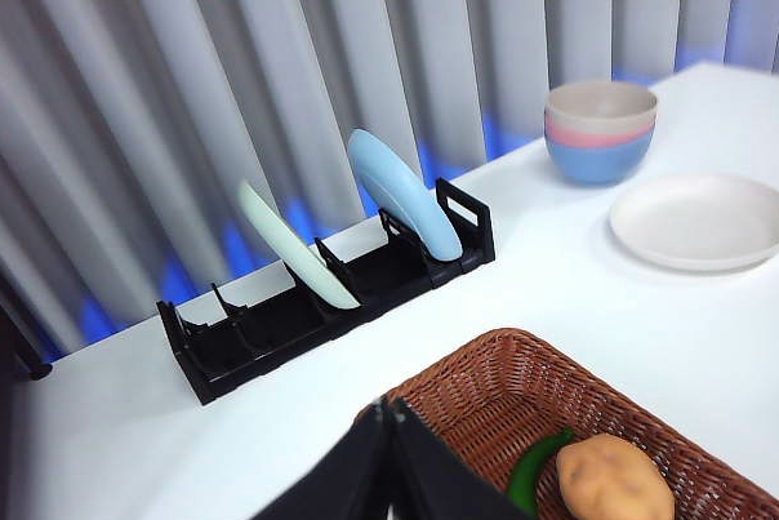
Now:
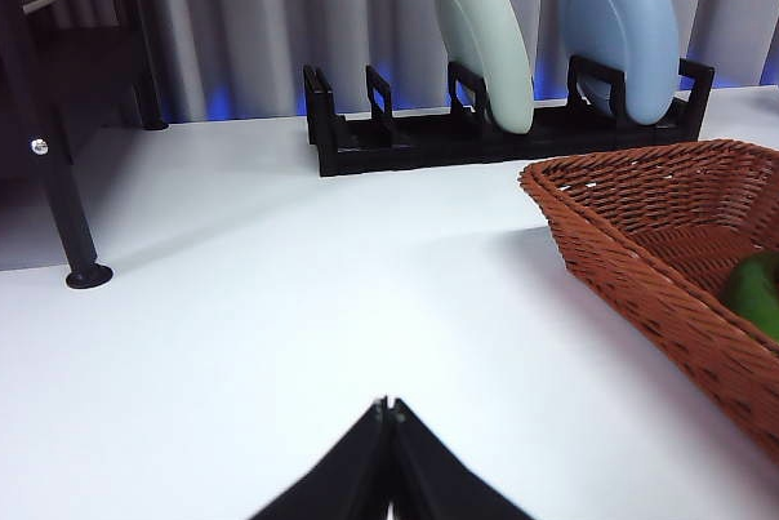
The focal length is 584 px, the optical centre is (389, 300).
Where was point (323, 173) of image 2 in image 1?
[202, 401]
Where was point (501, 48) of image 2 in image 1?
[312, 272]
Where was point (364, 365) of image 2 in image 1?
out of view
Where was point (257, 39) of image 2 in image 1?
[105, 264]
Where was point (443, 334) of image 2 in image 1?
out of view
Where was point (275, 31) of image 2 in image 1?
[119, 254]
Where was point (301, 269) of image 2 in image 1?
out of view
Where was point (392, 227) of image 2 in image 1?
[270, 458]
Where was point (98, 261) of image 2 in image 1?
out of view
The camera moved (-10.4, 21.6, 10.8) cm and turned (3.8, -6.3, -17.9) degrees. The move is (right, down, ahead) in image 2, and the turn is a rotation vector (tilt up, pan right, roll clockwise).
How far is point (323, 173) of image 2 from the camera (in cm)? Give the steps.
In image 1: (202, 401)
Lens distortion: small
Corrected for the turn = (202, 401) rotated by (-3.8, 6.3, 17.9) degrees = (241, 385)
Shift in y = 385 − 173 = 212 px
Pixels from centre = 385 − 300 = 85 px
Depth = (focal length × move down − pixels from centre × move ahead) / shift = (584 × 21.6 − 85 × 10.8) / 212 = (12614.4 − 918) / 212 = 11696.4 / 212 = 55.2 cm
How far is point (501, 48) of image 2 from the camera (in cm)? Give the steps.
In image 1: (312, 272)
Lens distortion: small
Corrected for the turn = (312, 272) rotated by (-3.8, 6.3, 17.9) degrees = (382, 298)
Shift in y = 298 − 48 = 250 px
Pixels from centre = 298 − 300 = -2 px
Depth = (focal length × move down − pixels from centre × move ahead) / shift = (584 × 21.6 − (-2) × 10.8) / 250 = (12614.4 − (-21.6)) / 250 = 12636 / 250 = 50.5 cm
